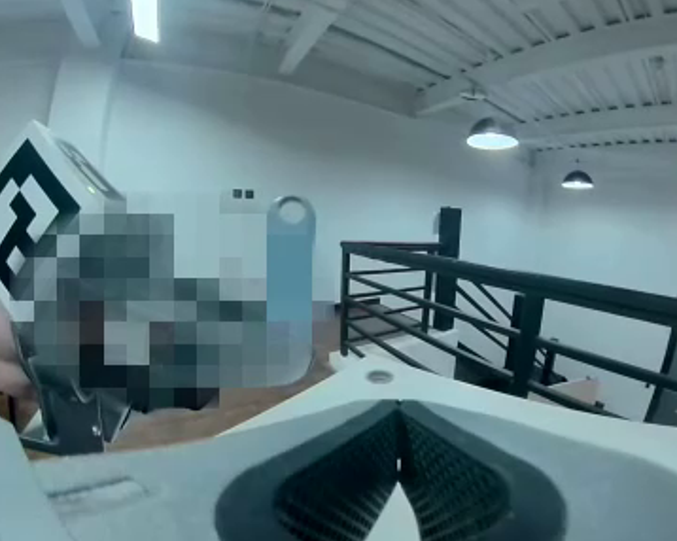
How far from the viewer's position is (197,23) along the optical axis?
2.159m

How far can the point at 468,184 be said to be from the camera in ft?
13.506

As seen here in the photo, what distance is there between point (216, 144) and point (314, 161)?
103.9 cm

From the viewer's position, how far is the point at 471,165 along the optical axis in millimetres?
4097

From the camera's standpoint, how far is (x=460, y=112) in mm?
3804

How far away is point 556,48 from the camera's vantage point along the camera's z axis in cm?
166.8

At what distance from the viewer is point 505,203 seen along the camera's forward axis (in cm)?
462.9

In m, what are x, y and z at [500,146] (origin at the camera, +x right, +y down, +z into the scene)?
(1.609, -1.284, 2.451)

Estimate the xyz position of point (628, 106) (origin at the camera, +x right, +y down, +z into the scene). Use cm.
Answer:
(373.5, -222.1, 222.0)

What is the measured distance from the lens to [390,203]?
358.5cm

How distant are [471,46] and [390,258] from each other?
2.456 meters

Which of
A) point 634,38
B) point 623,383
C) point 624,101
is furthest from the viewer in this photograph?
point 623,383

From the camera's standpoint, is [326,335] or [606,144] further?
[606,144]

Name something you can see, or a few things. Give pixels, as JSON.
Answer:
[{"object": "knife", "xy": [290, 279]}]

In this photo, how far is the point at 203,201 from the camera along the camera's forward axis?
8.837ft

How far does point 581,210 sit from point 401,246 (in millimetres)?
4608

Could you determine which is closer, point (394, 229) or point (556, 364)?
point (394, 229)

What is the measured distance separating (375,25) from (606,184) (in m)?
4.863
